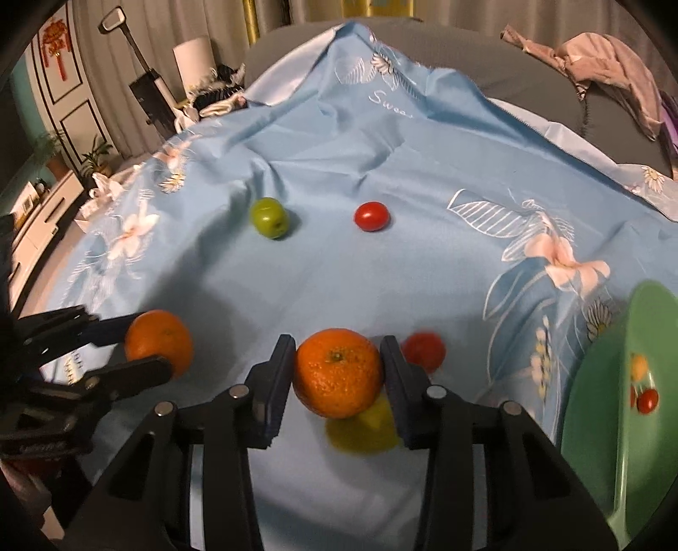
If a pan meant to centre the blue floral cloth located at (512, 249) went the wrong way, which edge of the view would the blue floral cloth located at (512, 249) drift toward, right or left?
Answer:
right
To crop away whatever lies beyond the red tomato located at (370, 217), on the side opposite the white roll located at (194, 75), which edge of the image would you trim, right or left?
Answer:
right
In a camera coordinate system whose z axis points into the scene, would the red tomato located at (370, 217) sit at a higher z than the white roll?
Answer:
no
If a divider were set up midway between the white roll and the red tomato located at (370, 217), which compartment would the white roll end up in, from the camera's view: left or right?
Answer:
left
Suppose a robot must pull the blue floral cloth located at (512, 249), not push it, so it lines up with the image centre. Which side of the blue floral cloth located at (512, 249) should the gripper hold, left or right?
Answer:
left
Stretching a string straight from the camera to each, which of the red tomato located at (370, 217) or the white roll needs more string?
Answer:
the white roll
